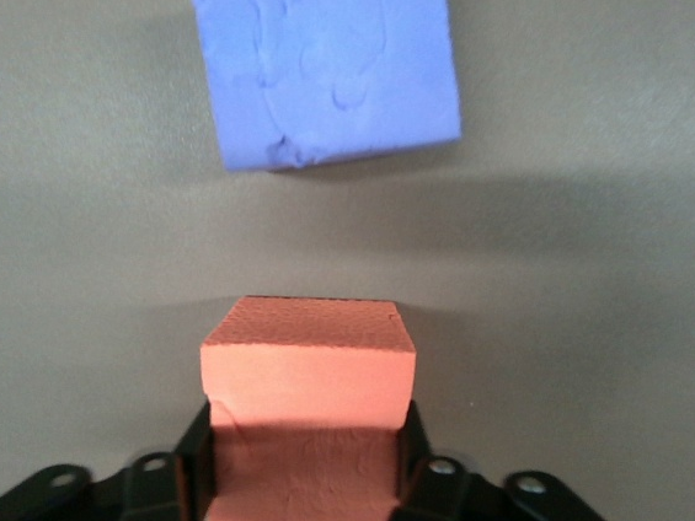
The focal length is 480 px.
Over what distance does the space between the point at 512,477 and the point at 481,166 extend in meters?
0.108

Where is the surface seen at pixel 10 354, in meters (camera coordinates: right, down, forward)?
(-0.138, 0.038, 0.191)

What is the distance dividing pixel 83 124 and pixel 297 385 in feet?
0.422

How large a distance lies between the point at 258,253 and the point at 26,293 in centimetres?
9.5

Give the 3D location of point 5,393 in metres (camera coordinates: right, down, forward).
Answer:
(-0.142, 0.056, 0.194)

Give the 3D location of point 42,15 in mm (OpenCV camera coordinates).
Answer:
(-109, -88, 168)

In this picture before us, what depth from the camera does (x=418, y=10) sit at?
0.114 m

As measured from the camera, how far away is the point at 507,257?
18.3cm

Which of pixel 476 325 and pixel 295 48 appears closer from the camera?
pixel 295 48

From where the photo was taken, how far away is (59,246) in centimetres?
18.3

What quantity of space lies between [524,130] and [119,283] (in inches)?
6.47

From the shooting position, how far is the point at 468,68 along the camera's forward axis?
0.559ft

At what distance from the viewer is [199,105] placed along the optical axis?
173 millimetres

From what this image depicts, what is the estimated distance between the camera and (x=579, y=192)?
0.178 m

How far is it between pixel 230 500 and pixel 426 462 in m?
0.056

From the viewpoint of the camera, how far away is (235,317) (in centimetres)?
14.8

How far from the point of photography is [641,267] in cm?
18.3

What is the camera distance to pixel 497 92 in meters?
0.172

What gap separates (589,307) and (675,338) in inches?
1.46

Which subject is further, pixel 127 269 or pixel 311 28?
pixel 127 269
